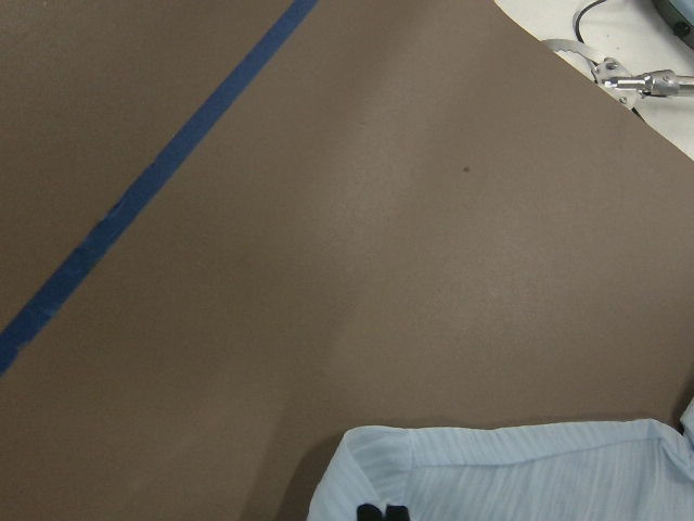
**Point (655, 100) and point (607, 144): which is further from the camera?**
point (655, 100)

**Figure out the depth difference between point (167, 191) and the closer point (49, 354)**
0.031 m

**I'm checking: point (586, 47) further than 0.8 m from the camera? Write 1 for yes and 0 for no.**
0

**Along the viewing direction, how far away is point (365, 312)?**
0.231 m

